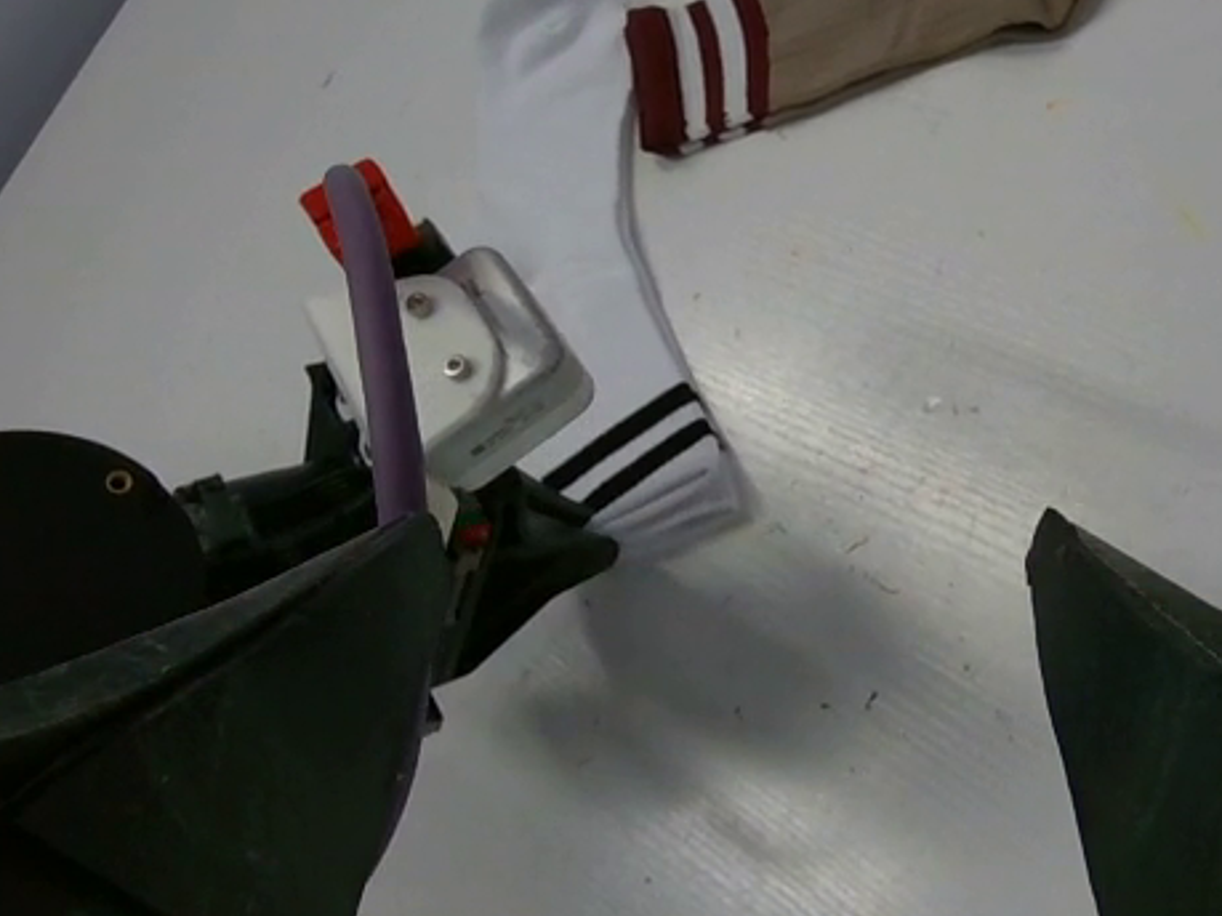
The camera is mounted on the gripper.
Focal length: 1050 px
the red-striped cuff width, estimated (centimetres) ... 6
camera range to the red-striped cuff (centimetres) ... 44
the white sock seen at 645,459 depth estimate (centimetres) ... 40
